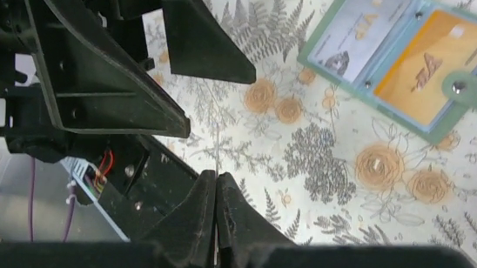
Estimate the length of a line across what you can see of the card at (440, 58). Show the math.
True span ~ 8.7 cm
Opposite edges: (400, 112), (469, 21)
Apparent span = sqrt((469 - 400)**2 + (112 - 21)**2) = 114 px
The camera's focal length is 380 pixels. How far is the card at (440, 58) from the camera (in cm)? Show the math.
Depth = focal length * true span / apparent span = 380 * 8.7 / 114 = 29.0 cm
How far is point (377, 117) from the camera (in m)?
0.334
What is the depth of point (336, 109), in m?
0.359
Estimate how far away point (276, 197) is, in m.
0.378
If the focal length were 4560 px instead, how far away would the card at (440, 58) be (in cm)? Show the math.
Depth = focal length * true span / apparent span = 4560 * 8.7 / 114 = 348.0 cm
